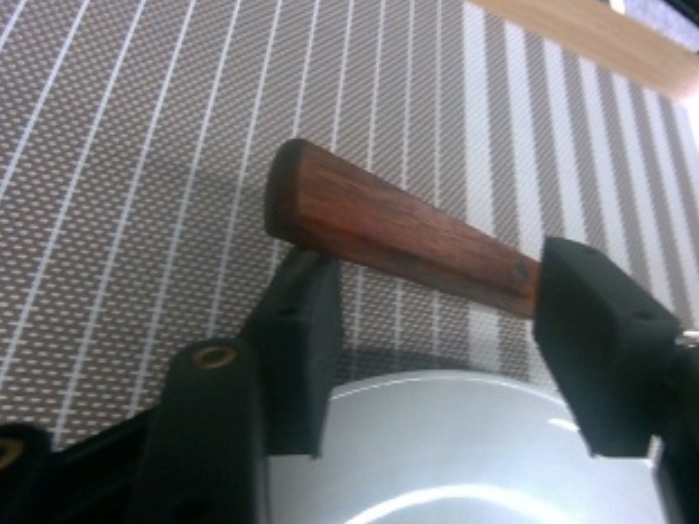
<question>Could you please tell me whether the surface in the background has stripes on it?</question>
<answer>Yes, it does.</answer>
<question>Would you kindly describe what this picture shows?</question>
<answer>A black gripper is beside a utensil with a reddish-brown wooden handle, above a woven striped mat, with a shiny pale rounded object at the bottom.</answer>
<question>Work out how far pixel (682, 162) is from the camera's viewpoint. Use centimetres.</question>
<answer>23.3 cm</answer>
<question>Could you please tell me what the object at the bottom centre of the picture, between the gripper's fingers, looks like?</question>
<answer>A shiny, rounded, pale grey-white object</answer>
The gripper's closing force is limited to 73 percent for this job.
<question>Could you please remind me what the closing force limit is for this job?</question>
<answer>The closing force limit is 73 percent.</answer>
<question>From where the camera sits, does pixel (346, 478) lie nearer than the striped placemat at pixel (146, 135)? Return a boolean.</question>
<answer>true</answer>
